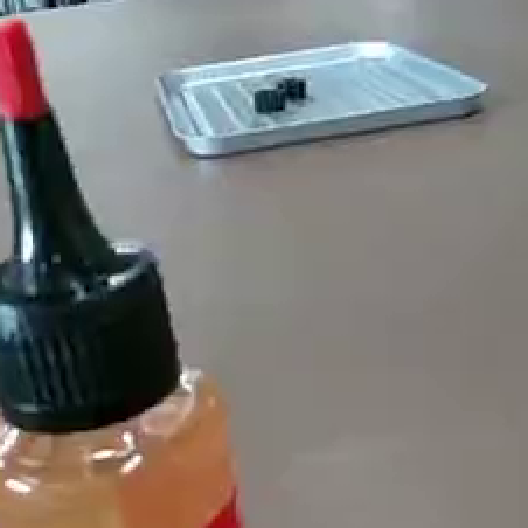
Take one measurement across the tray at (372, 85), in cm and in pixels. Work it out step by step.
True size ≈ 19.9 cm
Edges: (169, 117), (457, 71)
Size in the image = √((457 − 169)² + (117 − 71)²) = 292 px
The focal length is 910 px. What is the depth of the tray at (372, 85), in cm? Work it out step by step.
Distance = focal length × true size ÷ size in the image = 910 × 19.9 ÷ 292 = 62.0 cm
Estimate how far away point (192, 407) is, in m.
0.109
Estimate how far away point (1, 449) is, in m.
0.105
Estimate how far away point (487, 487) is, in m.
0.225
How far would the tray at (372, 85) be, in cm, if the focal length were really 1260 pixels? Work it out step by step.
Distance = focal length × true size ÷ size in the image = 1260 × 19.9 ÷ 292 = 85.9 cm
